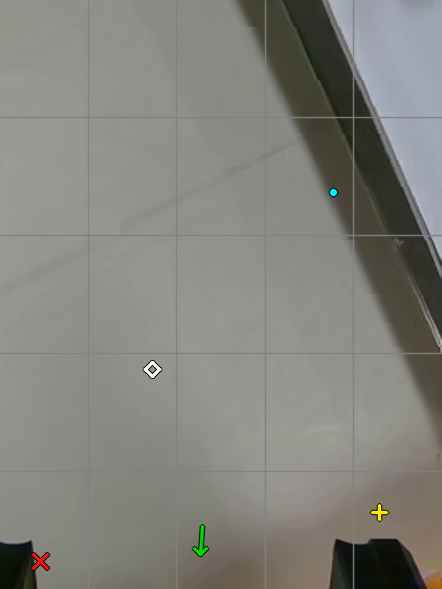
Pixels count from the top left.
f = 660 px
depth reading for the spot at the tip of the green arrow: 11.7 inches
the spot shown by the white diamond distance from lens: 10.4 inches
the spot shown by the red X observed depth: 11.1 inches
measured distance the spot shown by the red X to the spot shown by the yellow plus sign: 5.9 inches
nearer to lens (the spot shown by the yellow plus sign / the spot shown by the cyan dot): the spot shown by the cyan dot
